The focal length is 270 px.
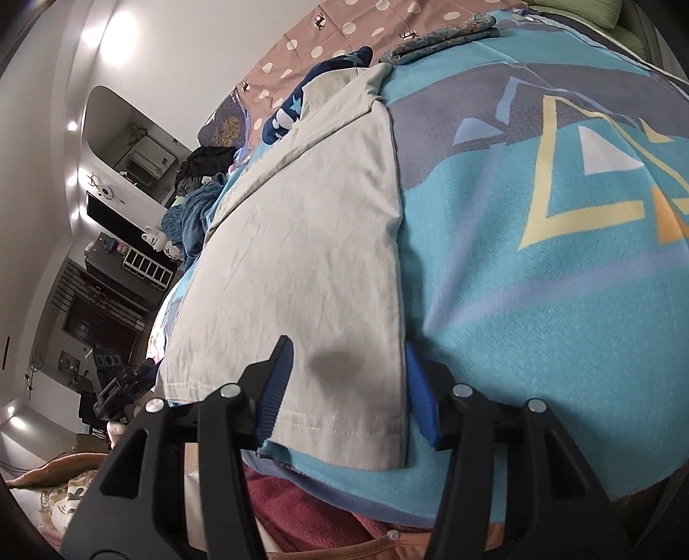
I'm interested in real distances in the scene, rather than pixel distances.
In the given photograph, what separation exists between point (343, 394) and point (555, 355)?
92 mm

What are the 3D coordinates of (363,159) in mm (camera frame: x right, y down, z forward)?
(16, -103, 224)

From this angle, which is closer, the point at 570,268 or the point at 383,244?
the point at 570,268

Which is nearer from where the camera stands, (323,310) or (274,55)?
(323,310)

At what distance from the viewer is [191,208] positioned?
1.11 meters

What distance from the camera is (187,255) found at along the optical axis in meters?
1.13

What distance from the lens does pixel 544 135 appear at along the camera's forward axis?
10.9 cm

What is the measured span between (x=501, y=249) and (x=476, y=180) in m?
0.05

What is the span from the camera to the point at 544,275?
8.4 centimetres

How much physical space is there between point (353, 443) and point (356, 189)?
0.18 m

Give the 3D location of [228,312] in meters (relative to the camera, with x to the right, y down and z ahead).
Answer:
(-0.110, 0.037, 0.232)

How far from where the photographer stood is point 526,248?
94 mm

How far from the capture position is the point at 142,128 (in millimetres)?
2810

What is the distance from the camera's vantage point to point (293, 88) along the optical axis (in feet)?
3.41

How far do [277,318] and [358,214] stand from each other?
9.2 cm

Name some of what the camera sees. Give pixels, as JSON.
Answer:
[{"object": "folded patterned cloth", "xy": [439, 39]}]

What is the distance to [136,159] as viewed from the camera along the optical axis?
2.92m

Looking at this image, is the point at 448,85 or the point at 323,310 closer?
the point at 323,310
